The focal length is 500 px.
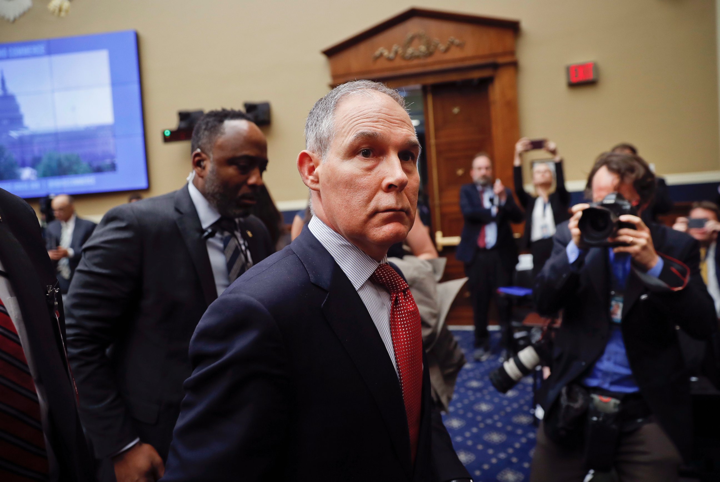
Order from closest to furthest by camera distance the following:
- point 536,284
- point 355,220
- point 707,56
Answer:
point 355,220 < point 536,284 < point 707,56

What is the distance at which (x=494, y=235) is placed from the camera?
459cm

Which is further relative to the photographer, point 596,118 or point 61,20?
point 61,20

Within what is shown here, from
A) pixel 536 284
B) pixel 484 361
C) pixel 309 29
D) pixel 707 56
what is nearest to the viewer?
pixel 536 284

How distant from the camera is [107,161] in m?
7.03

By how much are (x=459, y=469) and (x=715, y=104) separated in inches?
234

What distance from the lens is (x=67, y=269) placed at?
5035 mm

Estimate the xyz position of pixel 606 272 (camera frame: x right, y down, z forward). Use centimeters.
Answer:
(88, 11, 180)

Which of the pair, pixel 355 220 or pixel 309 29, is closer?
pixel 355 220

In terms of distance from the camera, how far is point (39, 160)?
7211mm

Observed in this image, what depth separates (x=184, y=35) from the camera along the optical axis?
22.4 feet

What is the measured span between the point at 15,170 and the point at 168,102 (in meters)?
2.56

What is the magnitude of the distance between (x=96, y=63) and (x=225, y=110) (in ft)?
20.6

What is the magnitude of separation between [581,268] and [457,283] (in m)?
0.45

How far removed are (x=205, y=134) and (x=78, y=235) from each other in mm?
4286

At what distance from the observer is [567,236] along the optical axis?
1938 millimetres

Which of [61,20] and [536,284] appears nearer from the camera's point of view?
[536,284]

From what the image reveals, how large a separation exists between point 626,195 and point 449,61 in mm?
4424

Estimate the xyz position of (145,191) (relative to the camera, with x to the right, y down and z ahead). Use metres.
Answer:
(-3.00, -0.69, 7.04)

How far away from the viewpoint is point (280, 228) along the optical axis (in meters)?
3.17

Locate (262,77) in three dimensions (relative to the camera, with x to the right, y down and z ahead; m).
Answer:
(-1.29, -2.17, 6.66)

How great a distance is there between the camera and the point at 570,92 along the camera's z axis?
571 centimetres

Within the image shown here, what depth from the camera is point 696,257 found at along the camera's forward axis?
184 cm
